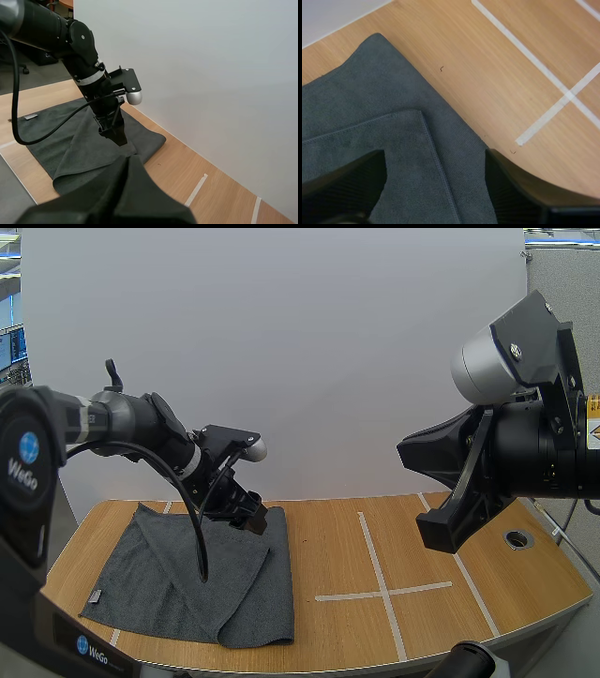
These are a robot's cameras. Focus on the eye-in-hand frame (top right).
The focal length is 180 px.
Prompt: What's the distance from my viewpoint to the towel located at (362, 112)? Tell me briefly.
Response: Close to 23.9 centimeters.

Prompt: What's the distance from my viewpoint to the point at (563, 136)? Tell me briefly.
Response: Close to 25.8 centimeters.

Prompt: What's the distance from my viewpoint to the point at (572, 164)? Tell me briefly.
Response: Close to 24.8 centimeters.

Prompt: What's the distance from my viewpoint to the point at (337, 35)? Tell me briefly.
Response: Close to 27.2 centimeters.

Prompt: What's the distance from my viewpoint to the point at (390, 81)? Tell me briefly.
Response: Close to 25.4 centimeters.

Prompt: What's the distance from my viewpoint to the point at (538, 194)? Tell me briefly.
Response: Close to 6.1 centimeters.

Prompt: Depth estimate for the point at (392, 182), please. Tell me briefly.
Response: Around 21.9 centimeters.

